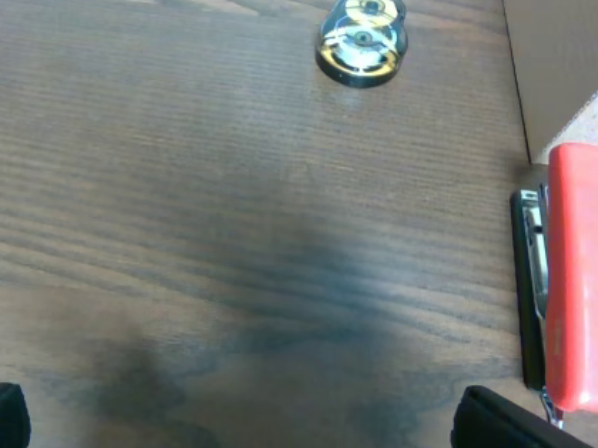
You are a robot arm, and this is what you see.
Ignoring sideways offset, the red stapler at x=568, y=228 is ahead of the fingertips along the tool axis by eight centimetres.
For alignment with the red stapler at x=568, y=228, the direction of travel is right.
